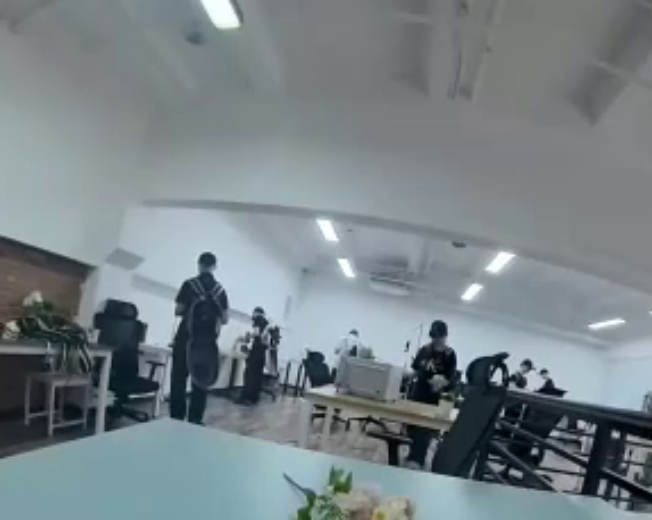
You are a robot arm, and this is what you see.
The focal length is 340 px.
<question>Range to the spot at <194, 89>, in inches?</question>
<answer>around 137.3in</answer>
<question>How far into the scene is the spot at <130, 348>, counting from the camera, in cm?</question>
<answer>around 319.5cm</answer>
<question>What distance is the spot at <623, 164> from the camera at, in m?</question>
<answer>around 2.472m</answer>
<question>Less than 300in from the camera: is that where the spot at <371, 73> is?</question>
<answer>yes</answer>
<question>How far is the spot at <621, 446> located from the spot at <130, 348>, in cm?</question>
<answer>around 463.3cm</answer>
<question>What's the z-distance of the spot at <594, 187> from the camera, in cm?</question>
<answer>around 246.7cm</answer>
